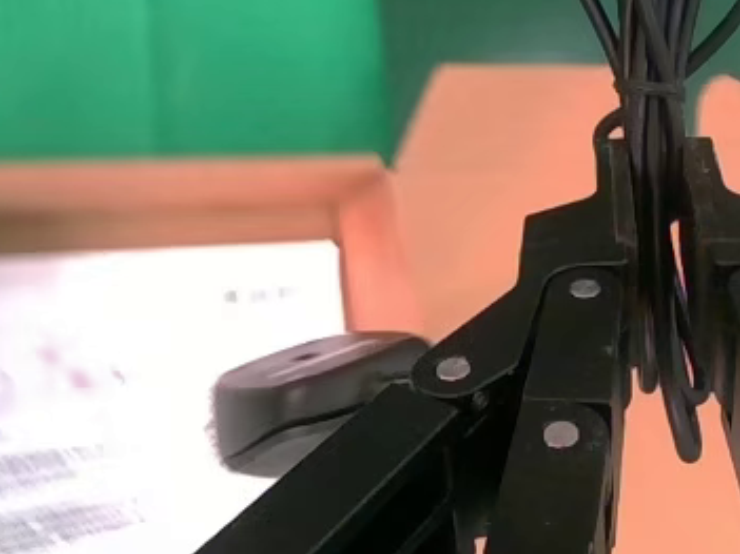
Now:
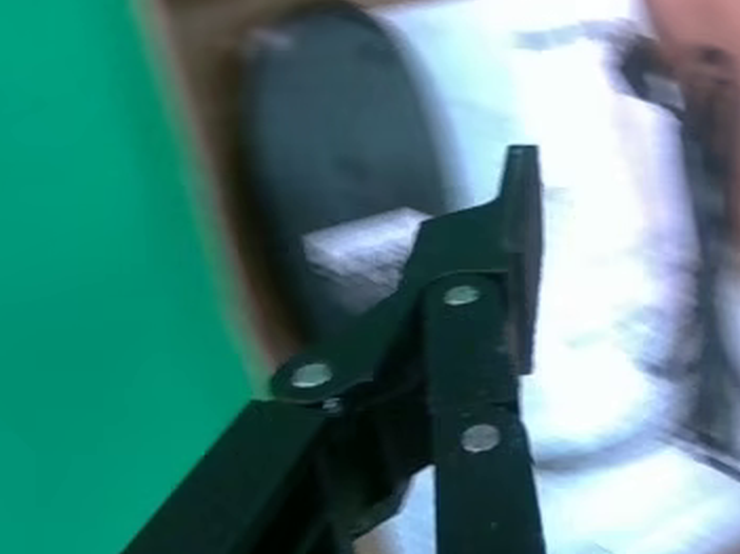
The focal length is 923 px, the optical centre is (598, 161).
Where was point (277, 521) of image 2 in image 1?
on the gripper
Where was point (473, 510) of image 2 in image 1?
on the gripper
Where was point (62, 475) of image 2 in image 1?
out of view
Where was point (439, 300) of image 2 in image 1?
on the gripper
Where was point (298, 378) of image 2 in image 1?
on the gripper
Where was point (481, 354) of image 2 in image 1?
on the gripper
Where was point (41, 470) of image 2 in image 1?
out of view
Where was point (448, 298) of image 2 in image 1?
on the gripper
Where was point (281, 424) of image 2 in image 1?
on the gripper
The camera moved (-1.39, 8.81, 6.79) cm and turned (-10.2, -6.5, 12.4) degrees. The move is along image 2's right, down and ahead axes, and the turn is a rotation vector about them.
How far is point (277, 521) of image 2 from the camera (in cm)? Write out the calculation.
Match in image 1: it moves with the camera, so can't triangulate
Depth by eye ≈ 9.0 cm
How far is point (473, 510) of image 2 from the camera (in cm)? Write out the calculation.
Match in image 1: it moves with the camera, so can't triangulate
Depth by eye ≈ 8.6 cm
